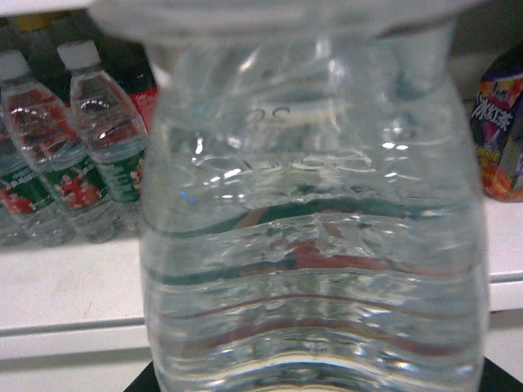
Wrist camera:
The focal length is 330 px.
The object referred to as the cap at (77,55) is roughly 0.034m long.
